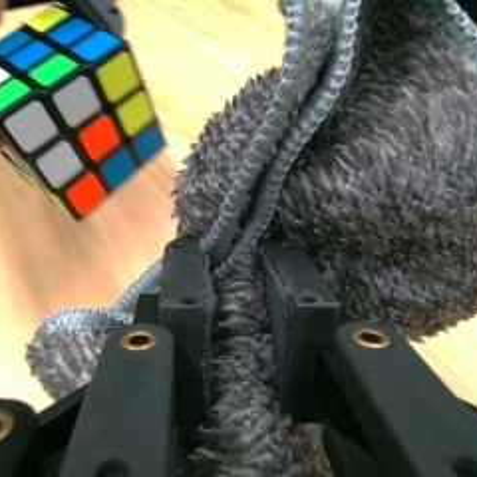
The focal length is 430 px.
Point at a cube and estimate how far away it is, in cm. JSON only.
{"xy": [60, 106], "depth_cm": 15.1}
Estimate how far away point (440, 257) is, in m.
0.091
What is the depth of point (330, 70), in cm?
7.9
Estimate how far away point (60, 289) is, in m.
0.228
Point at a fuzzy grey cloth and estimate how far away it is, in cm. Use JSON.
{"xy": [408, 187], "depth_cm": 8.6}
